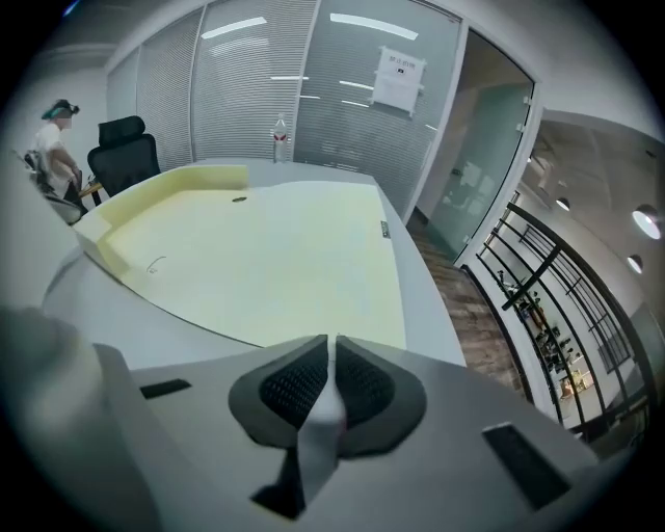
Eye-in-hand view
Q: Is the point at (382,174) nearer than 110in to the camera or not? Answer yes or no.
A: Yes
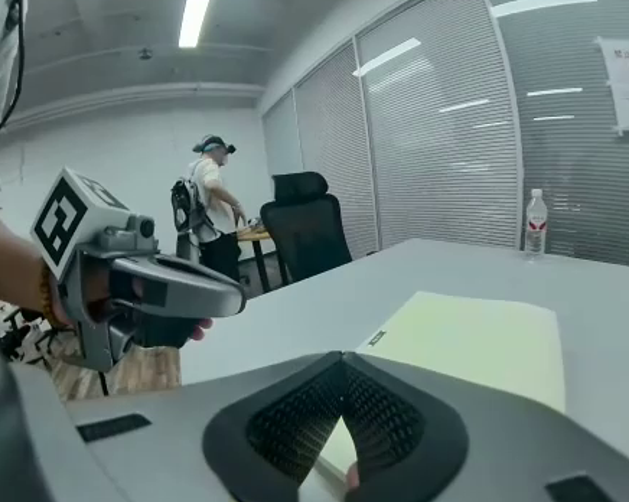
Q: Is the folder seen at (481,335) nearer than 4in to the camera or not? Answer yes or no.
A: No
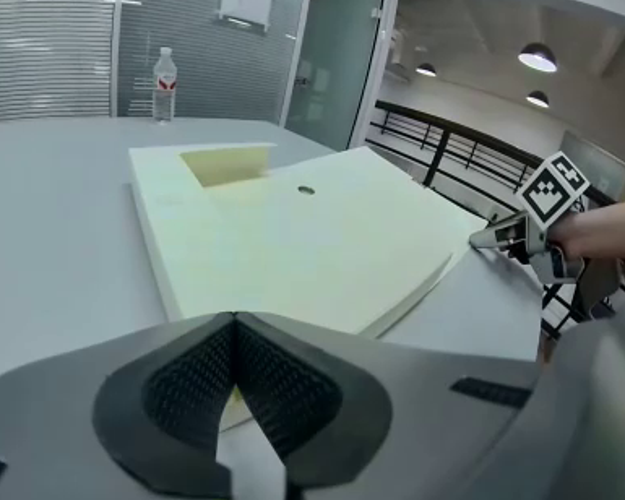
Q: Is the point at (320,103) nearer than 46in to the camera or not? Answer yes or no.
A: No
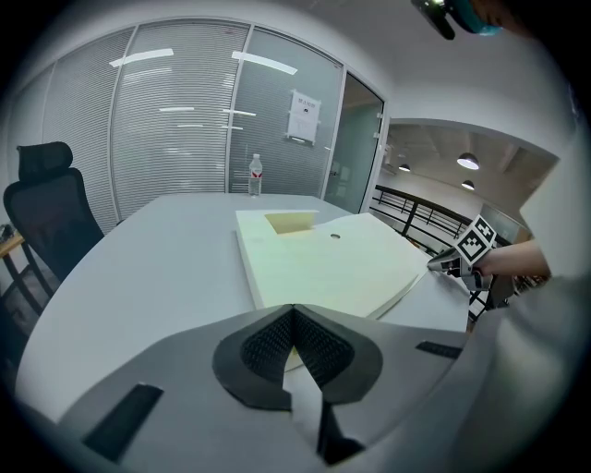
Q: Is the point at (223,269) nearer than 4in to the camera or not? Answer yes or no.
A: No
